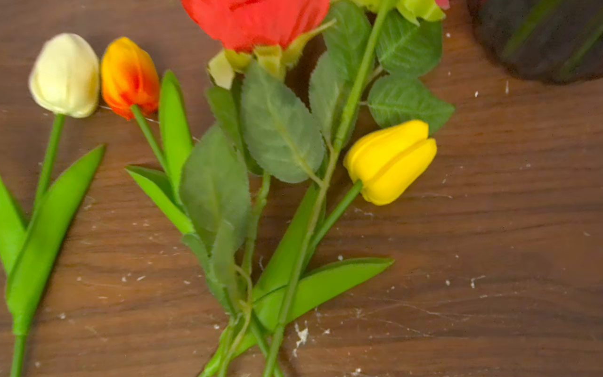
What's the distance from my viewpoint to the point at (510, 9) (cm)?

17.7 cm

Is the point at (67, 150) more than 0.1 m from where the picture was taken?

yes

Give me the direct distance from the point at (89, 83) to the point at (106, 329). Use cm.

14.6 cm

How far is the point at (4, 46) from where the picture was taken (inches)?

9.6 in

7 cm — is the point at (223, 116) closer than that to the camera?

no

